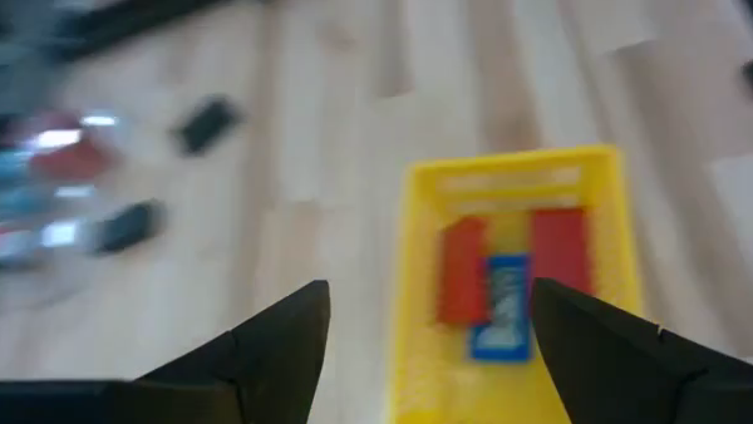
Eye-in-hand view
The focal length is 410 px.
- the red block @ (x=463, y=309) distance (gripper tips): 11.9 cm
